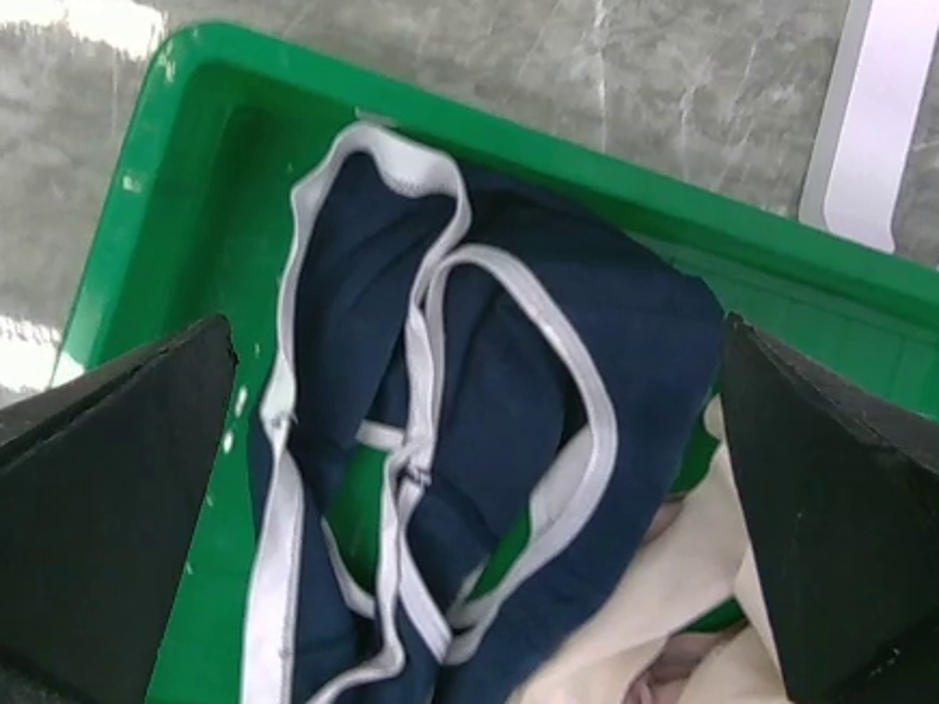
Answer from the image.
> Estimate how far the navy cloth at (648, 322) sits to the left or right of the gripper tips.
Right by 5.2 cm
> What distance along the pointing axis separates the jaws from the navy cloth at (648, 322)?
About 7.0 cm
